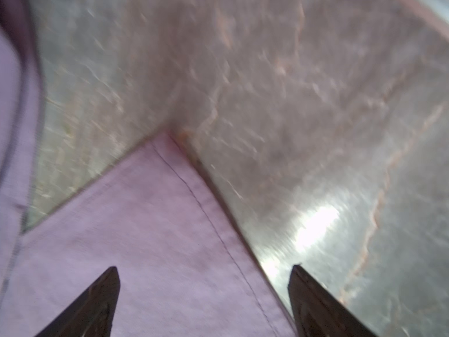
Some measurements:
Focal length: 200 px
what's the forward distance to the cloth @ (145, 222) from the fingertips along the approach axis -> The axial distance from the jaws to the cloth @ (145, 222) is 6.2 centimeters.
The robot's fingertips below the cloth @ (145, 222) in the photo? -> Yes.
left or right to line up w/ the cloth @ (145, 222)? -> The side of the gripper that the cloth @ (145, 222) is on is the left.
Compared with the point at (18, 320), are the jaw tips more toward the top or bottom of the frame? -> The jaw tips are nearer the top of the frame than the point at (18, 320).
